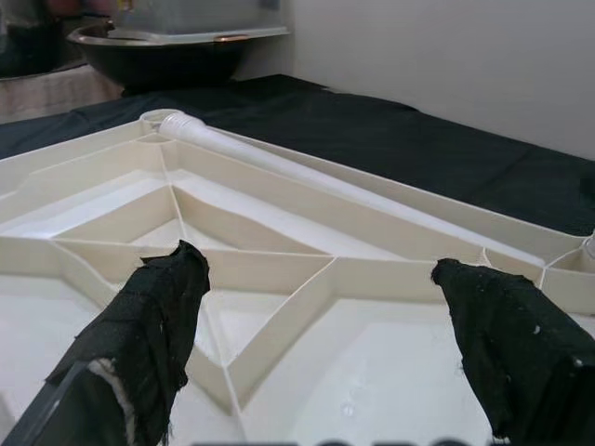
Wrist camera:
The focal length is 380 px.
<question>Tell me how far into the scene point column 331, row 228 sits, measured from the camera. Give it in millimetres. Leave out the unit.</question>
<answer>286</answer>
<question>which is nearer, point column 457, row 293 or point column 29, row 73</question>
<answer>point column 457, row 293</answer>
<question>From where the camera stands, is point column 136, row 356 or point column 286, row 258 closer?</question>
<answer>point column 136, row 356</answer>
<question>For point column 190, row 158 and point column 226, row 337, whose distance to the camera is larger?</question>
<answer>point column 190, row 158</answer>
<question>Measure point column 331, row 228 to point column 29, row 73, straight line. Give it in millimetres. Leave out the unit.</question>
<answer>954</answer>
<question>If I drew a straight line from point column 136, row 356 to point column 226, row 337, how long would it be? Give it in millimetres. Leave out the unit.</question>
<answer>151</answer>
